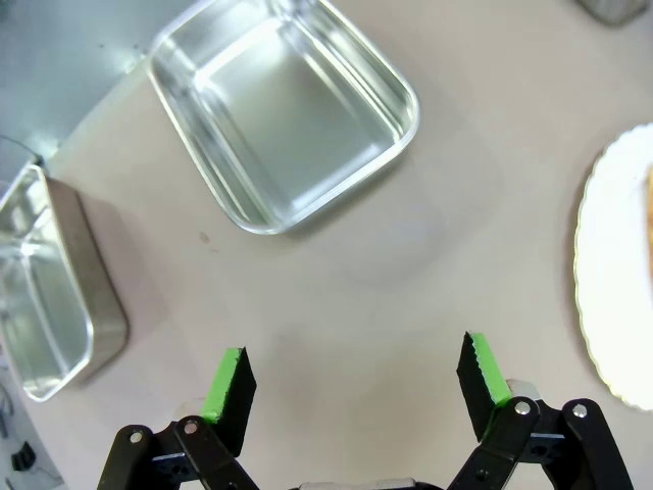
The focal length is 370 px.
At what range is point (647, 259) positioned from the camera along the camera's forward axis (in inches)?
7.76

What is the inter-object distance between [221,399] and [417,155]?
7.87 inches

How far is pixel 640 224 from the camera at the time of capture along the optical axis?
0.656 feet

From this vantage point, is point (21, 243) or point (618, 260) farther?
point (21, 243)

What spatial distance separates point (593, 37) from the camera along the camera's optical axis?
22.2 centimetres

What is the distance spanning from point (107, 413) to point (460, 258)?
32.0 centimetres

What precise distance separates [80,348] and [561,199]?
1.358 ft

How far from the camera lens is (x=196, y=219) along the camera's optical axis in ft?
0.878

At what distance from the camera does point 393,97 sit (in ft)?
0.697

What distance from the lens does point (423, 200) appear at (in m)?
0.240

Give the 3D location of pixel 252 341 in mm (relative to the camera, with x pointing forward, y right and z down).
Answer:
(252, -52, 64)

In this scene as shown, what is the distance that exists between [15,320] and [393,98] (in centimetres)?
37.8

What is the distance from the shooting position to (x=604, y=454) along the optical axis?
0.064 m

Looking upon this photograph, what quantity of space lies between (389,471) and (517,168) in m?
0.230

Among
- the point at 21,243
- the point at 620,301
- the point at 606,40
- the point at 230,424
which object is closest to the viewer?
the point at 230,424

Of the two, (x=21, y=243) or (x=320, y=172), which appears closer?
(x=320, y=172)

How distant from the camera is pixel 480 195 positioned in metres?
0.234

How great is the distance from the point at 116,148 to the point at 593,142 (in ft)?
1.297

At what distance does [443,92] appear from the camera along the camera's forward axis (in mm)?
243

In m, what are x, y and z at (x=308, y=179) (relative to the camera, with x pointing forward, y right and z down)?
(0.251, -0.012, -0.049)

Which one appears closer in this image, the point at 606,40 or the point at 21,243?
the point at 606,40

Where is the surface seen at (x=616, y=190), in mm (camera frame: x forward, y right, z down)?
(204, 206, -43)

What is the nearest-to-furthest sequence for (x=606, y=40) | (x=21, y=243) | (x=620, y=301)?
(x=620, y=301) → (x=606, y=40) → (x=21, y=243)
